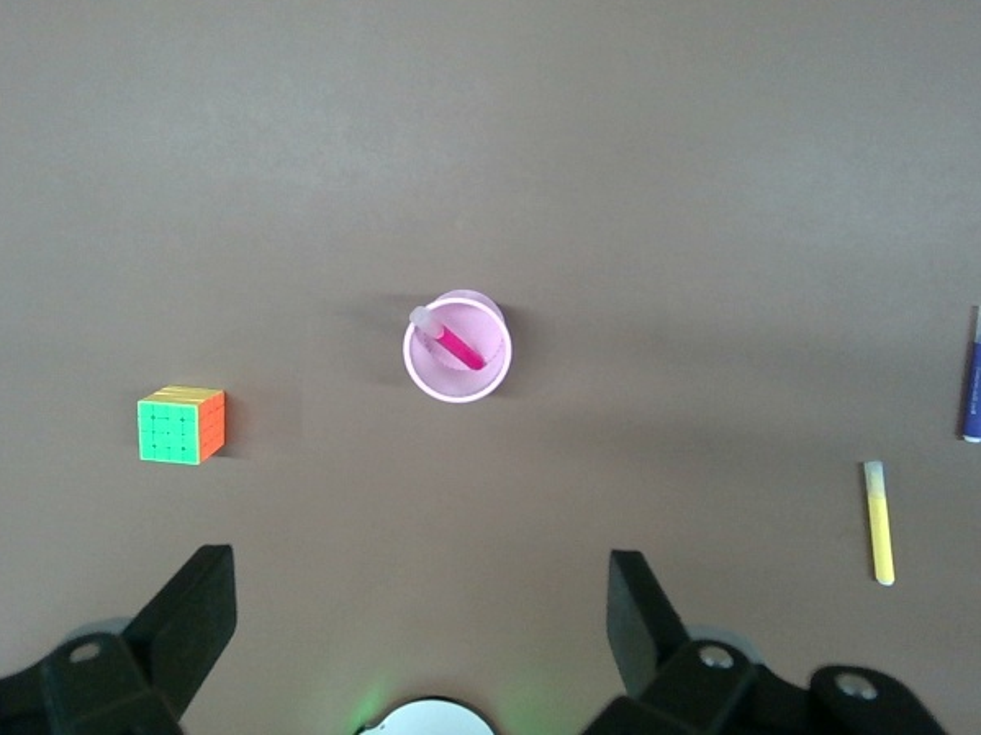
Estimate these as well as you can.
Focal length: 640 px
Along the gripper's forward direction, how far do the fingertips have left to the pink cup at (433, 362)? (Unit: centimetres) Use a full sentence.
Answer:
The forward offset of the pink cup at (433, 362) from the gripper's fingertips along the gripper's pointing direction is 43.7 centimetres.
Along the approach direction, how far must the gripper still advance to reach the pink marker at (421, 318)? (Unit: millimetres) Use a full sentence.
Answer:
Along the tool axis, the pink marker at (421, 318) sits beyond the tool tip by 359 millimetres.
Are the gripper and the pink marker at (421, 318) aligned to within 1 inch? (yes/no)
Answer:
No
